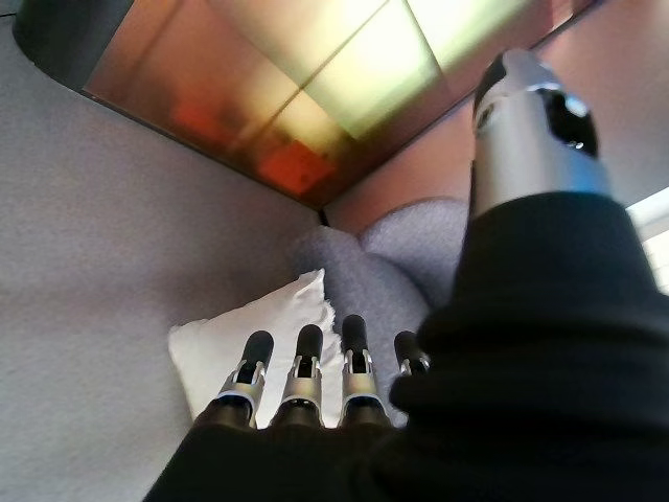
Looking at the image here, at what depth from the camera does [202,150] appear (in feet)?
4.04

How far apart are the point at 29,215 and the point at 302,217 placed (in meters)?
1.04

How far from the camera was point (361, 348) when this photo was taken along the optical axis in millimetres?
145

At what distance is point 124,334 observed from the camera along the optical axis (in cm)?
69.9

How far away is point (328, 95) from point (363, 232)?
1.990 feet

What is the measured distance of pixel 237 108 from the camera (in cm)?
114.1

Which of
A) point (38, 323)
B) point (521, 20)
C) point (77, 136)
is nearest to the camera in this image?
point (38, 323)

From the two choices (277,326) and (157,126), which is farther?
(157,126)

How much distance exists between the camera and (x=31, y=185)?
2.277 ft

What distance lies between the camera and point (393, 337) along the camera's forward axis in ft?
2.64

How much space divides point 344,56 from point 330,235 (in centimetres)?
69.6

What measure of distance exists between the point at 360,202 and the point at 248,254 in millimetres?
751

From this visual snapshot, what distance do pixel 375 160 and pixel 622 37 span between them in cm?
98.8

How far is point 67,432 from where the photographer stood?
0.55 m

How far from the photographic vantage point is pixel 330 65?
112.2 cm

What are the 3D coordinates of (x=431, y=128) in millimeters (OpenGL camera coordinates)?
(464, 614, -1509)

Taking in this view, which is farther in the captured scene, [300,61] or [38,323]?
[300,61]

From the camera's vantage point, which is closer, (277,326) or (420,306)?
(277,326)

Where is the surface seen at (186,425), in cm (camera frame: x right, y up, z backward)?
(-31.9, -36.5, -70.7)

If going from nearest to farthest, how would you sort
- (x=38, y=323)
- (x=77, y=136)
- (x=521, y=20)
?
1. (x=38, y=323)
2. (x=77, y=136)
3. (x=521, y=20)

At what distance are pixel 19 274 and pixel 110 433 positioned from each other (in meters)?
0.34

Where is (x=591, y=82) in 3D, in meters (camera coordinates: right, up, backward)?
(0.937, 0.642, -1.157)

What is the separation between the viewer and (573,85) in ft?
3.91
